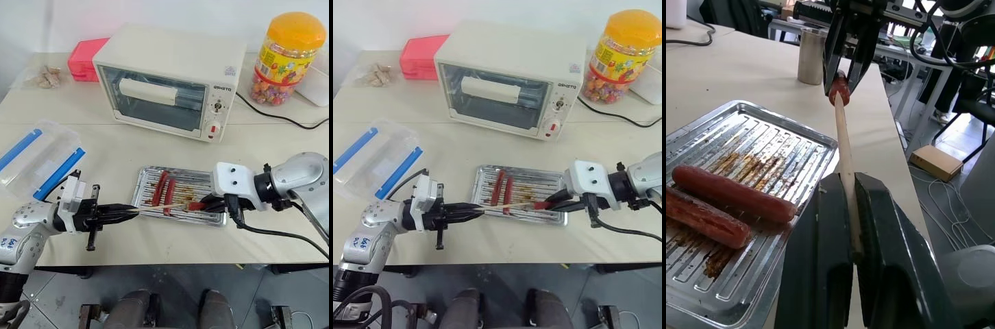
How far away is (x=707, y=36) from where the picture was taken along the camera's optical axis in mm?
619

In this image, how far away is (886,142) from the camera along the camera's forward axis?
35.6 cm

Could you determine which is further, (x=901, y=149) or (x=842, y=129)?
(x=901, y=149)

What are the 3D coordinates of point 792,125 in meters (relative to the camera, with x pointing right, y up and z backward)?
(-0.044, 0.045, -0.312)

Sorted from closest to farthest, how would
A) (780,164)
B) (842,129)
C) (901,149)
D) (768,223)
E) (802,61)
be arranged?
(842,129), (768,223), (780,164), (901,149), (802,61)

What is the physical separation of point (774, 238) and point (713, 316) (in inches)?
2.41

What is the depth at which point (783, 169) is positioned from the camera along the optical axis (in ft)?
0.814

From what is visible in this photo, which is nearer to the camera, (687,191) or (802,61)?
(687,191)

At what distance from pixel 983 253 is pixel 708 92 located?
16.90 inches

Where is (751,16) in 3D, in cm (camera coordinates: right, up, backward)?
(-38.6, 73.0, -131.2)

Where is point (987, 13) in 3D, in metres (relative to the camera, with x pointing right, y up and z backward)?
(0.171, 0.164, -0.294)

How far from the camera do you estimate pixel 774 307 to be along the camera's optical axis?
14.1 cm

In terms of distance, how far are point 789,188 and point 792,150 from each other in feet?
0.198

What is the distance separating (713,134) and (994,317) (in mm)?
377

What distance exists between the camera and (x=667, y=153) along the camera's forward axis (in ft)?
0.724

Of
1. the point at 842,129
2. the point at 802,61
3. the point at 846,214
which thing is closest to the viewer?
the point at 846,214

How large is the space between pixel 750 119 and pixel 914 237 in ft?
0.913

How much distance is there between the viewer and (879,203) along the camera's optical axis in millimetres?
72

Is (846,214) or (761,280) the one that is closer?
(846,214)

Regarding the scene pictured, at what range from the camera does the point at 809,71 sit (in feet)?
1.595

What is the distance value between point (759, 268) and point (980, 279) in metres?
0.300

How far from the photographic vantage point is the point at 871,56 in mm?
220

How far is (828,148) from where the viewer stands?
11.73 inches
